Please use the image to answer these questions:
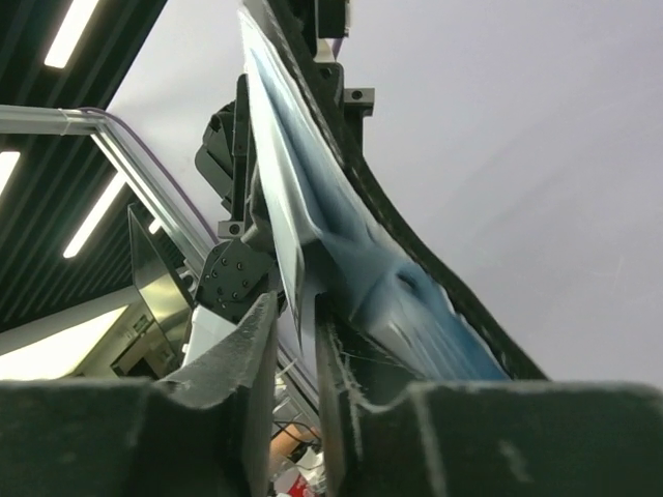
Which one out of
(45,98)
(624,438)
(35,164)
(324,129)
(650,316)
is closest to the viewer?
(624,438)

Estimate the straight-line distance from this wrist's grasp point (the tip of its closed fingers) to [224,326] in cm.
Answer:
20.9

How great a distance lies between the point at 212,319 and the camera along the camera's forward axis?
1.125ft

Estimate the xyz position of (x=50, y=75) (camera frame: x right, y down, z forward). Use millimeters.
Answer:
(-1388, -857, 2103)

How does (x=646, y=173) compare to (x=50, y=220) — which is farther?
(x=50, y=220)

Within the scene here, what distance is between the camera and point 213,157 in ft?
1.122

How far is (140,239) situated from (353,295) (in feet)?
2.037

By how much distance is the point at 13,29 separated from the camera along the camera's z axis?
180.0cm

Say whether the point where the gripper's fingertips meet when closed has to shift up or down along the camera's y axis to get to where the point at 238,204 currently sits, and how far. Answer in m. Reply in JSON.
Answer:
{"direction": "up", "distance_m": 0.046}

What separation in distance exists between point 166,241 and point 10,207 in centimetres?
254.8

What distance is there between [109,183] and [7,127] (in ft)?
9.255

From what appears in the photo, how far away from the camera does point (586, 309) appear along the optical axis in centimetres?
57.1

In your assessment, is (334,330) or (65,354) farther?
(65,354)

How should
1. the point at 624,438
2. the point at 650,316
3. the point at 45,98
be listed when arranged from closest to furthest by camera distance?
the point at 624,438 → the point at 650,316 → the point at 45,98

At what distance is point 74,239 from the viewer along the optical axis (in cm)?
338.0

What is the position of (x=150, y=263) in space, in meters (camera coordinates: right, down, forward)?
(-0.289, 0.024, 0.696)

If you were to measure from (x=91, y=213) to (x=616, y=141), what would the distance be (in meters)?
3.533

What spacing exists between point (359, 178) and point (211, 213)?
0.671 m

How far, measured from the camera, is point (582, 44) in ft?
1.688

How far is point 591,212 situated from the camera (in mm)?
548

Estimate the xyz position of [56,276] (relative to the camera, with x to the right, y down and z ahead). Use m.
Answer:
(-2.325, 0.241, 3.608)

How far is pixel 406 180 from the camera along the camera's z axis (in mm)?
620

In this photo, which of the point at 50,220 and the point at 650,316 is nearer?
the point at 650,316

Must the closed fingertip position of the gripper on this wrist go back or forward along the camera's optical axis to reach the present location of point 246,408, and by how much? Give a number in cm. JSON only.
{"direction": "back", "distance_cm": 8.9}

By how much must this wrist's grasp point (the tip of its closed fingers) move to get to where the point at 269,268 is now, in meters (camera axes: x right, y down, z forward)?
(-0.033, -0.003, 0.171)

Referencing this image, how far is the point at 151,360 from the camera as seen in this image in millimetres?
4333

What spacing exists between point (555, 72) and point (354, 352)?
1.806 feet
